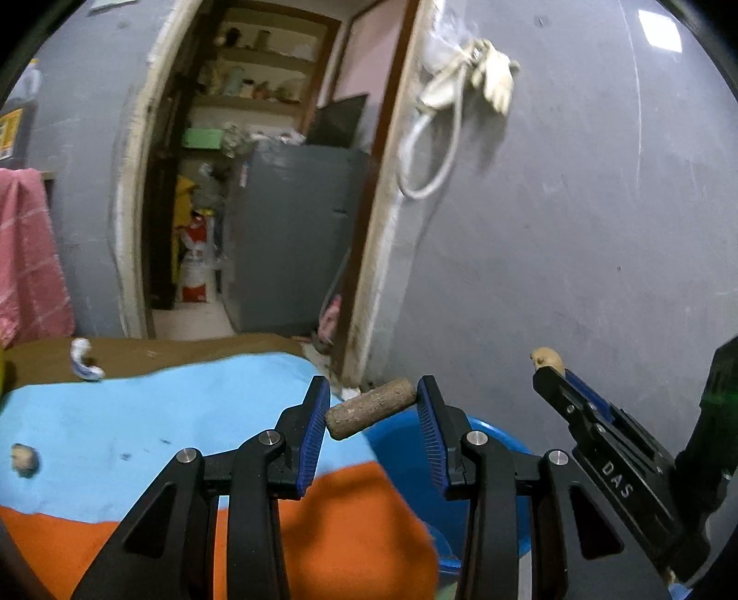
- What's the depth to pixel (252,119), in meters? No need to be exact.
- 1.44 m
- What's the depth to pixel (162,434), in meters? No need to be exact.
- 0.17 m
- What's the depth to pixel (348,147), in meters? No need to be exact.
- 1.03 m
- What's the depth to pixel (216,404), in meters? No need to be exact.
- 0.20 m
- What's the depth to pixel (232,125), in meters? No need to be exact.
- 1.37 m
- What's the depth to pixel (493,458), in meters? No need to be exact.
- 0.07 m
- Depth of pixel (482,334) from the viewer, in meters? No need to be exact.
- 0.69 m
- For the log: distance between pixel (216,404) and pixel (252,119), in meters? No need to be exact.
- 1.94 m
